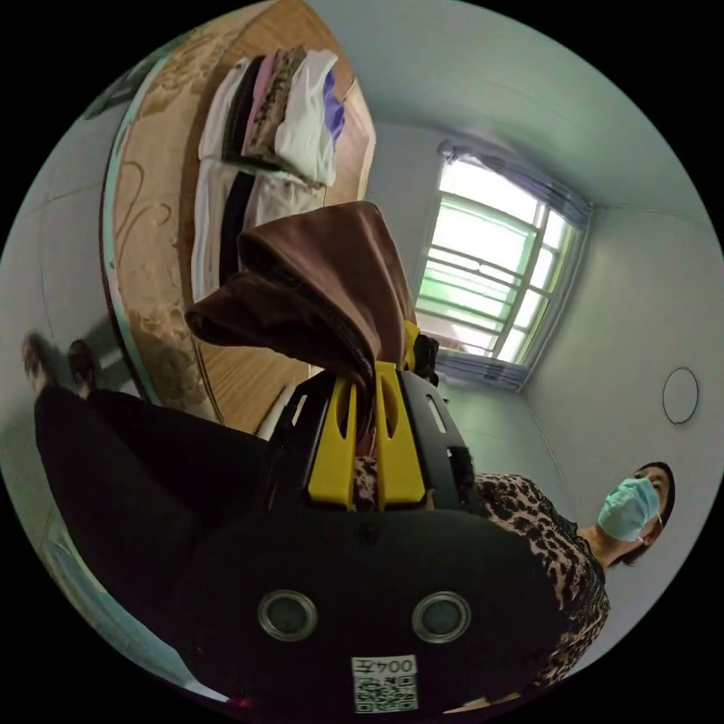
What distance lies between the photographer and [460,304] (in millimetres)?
3123

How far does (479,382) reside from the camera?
3553 mm

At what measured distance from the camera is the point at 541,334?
2853 millimetres

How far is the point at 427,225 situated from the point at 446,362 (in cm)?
220.4

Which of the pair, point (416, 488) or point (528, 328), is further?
point (528, 328)

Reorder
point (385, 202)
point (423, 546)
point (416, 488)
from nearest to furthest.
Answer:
point (423, 546)
point (416, 488)
point (385, 202)

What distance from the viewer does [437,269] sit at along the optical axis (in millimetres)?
2885

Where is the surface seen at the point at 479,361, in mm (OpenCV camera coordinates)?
(2043, -25, 3386)

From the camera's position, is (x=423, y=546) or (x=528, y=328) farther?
(x=528, y=328)

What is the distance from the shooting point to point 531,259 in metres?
2.424

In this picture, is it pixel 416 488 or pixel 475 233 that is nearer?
pixel 416 488

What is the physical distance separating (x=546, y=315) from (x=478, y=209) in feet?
6.617

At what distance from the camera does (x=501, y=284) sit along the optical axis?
9.135ft

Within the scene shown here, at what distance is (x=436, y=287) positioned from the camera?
3.046 meters

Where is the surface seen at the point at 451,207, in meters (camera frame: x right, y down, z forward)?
(1.247, -2.174, 2.379)

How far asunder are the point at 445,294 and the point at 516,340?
1.635m

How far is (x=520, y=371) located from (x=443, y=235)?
272.8 centimetres

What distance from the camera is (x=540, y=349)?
2968 millimetres

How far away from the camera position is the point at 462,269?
110.96 inches

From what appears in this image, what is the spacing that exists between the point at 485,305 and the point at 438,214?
1.589 m

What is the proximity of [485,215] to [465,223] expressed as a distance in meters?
0.354

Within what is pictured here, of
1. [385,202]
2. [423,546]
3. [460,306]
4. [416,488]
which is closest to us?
[423,546]

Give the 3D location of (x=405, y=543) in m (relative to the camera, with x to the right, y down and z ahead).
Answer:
(0.011, 0.046, 0.042)
